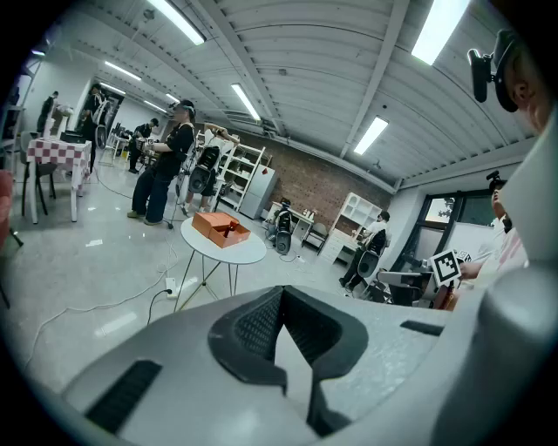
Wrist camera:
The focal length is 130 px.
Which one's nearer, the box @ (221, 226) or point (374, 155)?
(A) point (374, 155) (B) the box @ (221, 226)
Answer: B
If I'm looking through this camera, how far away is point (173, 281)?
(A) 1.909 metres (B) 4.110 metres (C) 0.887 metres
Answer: C
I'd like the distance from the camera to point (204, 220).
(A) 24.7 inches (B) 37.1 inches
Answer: A
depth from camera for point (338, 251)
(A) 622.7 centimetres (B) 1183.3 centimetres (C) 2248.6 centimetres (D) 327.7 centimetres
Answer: D
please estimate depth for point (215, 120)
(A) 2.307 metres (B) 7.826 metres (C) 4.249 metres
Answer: C
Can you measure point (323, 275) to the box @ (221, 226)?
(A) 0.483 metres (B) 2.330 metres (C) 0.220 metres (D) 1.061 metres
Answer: B
